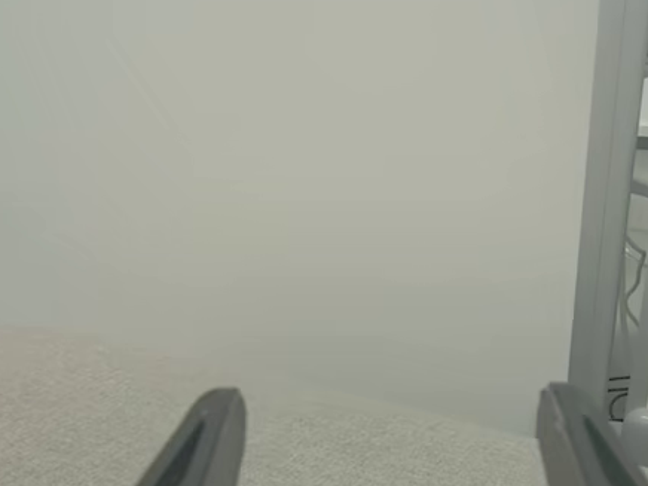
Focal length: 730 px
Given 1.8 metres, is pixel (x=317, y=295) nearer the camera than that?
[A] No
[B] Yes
[B] Yes

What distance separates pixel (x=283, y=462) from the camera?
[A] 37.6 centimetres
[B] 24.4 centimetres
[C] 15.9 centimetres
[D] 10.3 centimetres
[A] 37.6 centimetres

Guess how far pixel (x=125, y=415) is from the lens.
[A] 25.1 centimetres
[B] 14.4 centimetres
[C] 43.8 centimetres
[C] 43.8 centimetres

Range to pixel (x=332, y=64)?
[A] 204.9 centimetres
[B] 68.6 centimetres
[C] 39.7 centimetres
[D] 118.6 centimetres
[B] 68.6 centimetres

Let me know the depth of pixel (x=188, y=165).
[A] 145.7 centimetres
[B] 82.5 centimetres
[B] 82.5 centimetres

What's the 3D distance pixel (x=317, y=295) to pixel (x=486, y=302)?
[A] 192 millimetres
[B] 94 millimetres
[A] 192 millimetres

